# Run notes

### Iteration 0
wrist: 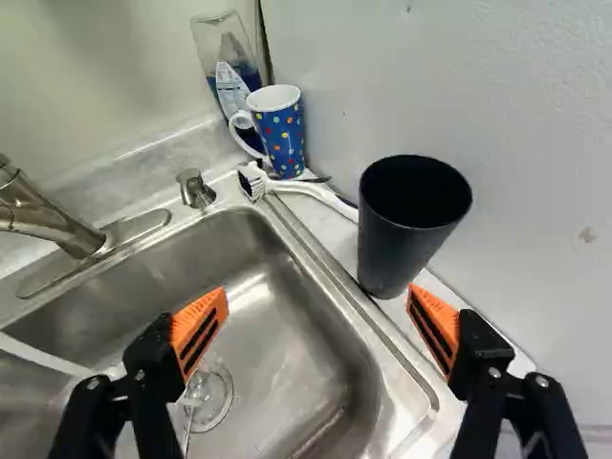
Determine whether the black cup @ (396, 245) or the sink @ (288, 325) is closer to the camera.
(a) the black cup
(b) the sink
(a) the black cup

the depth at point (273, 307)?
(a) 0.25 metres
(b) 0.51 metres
(b) 0.51 metres

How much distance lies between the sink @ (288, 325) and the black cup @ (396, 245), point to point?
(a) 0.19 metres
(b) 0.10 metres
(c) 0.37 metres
(c) 0.37 metres


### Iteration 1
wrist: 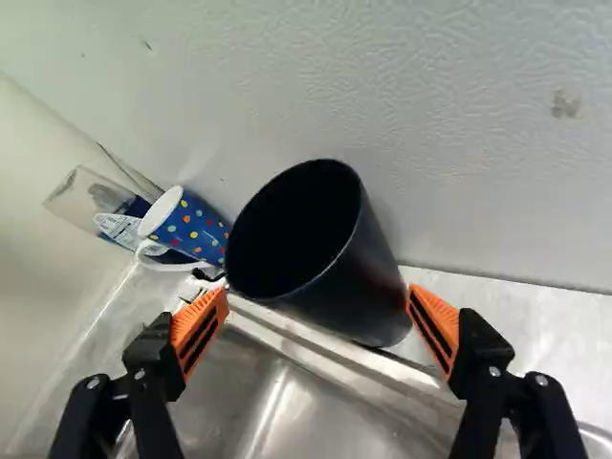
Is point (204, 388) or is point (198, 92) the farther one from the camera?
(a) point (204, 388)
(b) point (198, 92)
(a) point (204, 388)

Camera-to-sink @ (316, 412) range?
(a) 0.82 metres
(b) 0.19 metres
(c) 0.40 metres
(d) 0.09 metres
(c) 0.40 metres

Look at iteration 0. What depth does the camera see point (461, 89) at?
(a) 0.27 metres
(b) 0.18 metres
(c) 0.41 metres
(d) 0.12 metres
(b) 0.18 metres

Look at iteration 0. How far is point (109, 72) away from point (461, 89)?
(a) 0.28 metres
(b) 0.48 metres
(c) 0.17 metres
(b) 0.48 metres

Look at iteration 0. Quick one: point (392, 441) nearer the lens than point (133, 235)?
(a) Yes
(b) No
(a) Yes

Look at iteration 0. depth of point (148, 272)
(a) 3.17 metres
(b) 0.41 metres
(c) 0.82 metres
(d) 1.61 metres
(b) 0.41 metres

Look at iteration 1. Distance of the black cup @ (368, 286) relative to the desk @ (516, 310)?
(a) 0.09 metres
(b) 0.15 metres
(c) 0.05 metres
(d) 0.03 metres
(b) 0.15 metres

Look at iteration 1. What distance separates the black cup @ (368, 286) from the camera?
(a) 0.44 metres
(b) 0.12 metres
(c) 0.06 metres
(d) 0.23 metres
(b) 0.12 metres

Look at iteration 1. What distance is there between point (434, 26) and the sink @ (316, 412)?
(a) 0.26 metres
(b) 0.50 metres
(b) 0.50 metres

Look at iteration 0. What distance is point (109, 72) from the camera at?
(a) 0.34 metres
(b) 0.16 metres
(a) 0.34 metres

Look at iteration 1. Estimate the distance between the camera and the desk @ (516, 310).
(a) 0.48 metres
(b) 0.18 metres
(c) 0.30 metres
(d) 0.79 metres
(b) 0.18 metres

